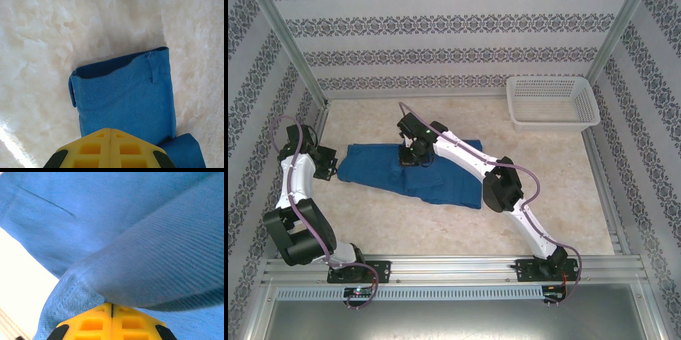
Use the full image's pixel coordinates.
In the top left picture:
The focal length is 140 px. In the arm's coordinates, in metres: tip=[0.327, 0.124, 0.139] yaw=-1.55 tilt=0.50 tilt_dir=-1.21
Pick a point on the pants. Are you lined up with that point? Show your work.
Pants: pixel (129, 101)
Going straight down, the gripper lands at: (80, 98)
Error right in the image ≈ 0.079 m
Error up in the image ≈ -0.025 m
Image right, in the arm's axes = (cos(yaw), sin(yaw)) = (cos(-1.55), sin(-1.55)) = (0.021, -1.000)
Image up, in the arm's axes = (-sin(yaw), cos(yaw)) = (1.000, 0.021)
Move = error right · image right + error up · image up = 0.079 · (0.021, -1.000) + (-0.025) · (1.000, 0.021) = (-0.023, -0.080) m
Target = tip + move = (0.327, 0.124) + (-0.023, -0.080) = (0.304, 0.044) m
Distance to move = √((-0.023)² + (-0.080)²) = 0.083 m
Lined up (within 0.02 m)? 0.083 ≥ 0.02, so no
